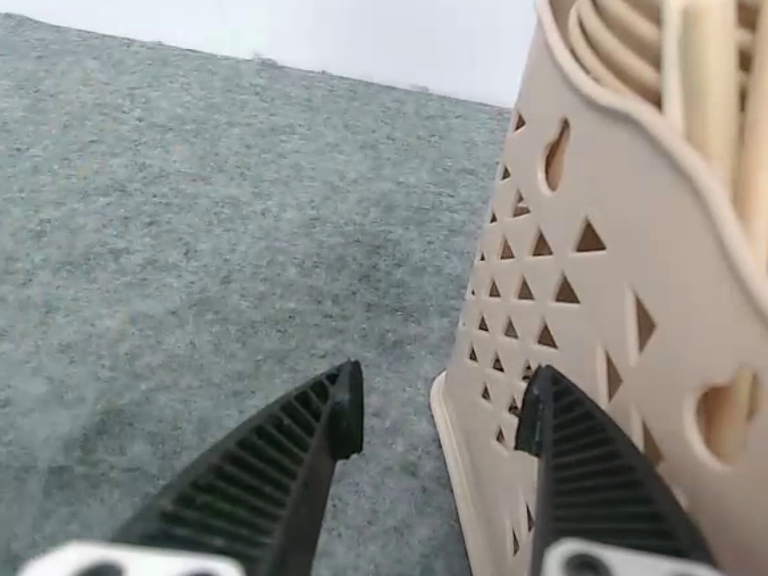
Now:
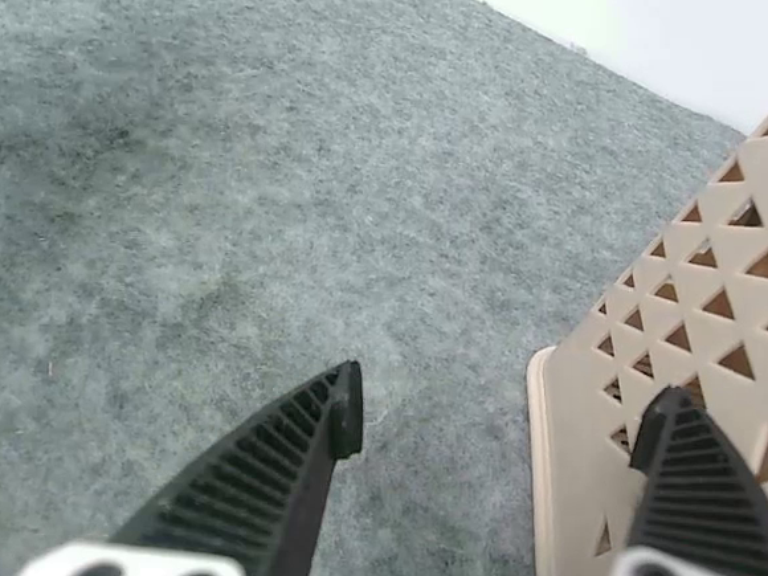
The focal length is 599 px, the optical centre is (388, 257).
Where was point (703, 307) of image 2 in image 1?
[517, 296]
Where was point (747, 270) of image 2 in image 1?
[533, 253]
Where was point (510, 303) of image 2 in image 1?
[402, 341]
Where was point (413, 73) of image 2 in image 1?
[267, 155]
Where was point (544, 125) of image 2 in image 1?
[403, 165]
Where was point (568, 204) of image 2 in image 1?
[440, 231]
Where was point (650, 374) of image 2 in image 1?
[502, 369]
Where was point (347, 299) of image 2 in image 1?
[238, 388]
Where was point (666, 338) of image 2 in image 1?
[504, 332]
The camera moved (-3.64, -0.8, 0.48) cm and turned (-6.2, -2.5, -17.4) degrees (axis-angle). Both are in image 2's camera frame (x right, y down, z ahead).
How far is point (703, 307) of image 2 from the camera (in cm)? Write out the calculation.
In image 1: (517, 296)
Lens distortion: small
Without the rotation = (517, 296) rotated by (6.2, 2.5, 17.4) degrees = (536, 273)
Disparity in x = 536 - 703 = -167 px
Pixels from centre = 536 - 388 = 148 px
Depth = (focal length * move right - pixels from centre * move ahead) / disparity = (599 * (-3.64) - 148 * 0.48) / (-167) = (-2180.36 - 71.04) / (-167) = -2251.4 / (-167) = 13.5 cm
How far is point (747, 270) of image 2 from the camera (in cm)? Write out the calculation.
In image 1: (533, 253)
Lens distortion: small
Without the rotation = (533, 253) rotated by (6.2, 2.5, 17.4) degrees = (565, 237)
Disparity in x = 565 - 747 = -182 px
Pixels from centre = 565 - 388 = 177 px
Depth = (focal length * move right - pixels from centre * move ahead) / disparity = (599 * (-3.64) - 177 * 0.48) / (-182) = (-2180.36 - 84.96) / (-182) = -2265.32 / (-182) = 12.4 cm
